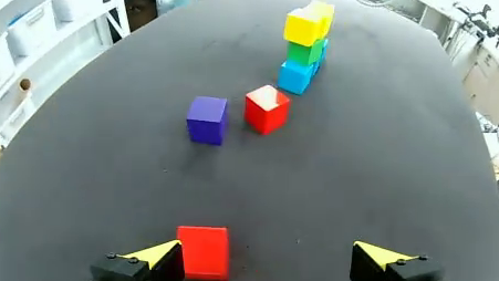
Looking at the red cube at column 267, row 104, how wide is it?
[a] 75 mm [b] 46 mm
[b]
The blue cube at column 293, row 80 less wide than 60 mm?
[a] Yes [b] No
[a]
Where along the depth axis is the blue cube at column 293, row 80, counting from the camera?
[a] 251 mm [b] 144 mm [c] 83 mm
[a]
